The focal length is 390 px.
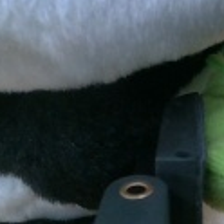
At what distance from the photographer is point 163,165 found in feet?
0.234

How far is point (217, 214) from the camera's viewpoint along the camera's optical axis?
17.4cm

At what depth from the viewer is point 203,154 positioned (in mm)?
73

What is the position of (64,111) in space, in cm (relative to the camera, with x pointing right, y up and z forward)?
(-1.1, 0.0, 10.2)

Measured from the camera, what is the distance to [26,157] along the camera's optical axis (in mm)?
104

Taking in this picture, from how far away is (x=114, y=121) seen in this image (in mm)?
103

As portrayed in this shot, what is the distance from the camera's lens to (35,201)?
11.1 cm

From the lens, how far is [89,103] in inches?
4.04

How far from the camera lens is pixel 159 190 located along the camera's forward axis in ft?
0.222

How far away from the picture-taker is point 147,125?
0.091 metres

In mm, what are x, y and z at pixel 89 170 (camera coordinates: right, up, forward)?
(-5, -15, 103)

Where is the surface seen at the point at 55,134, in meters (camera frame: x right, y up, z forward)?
(-0.013, -0.005, 0.102)
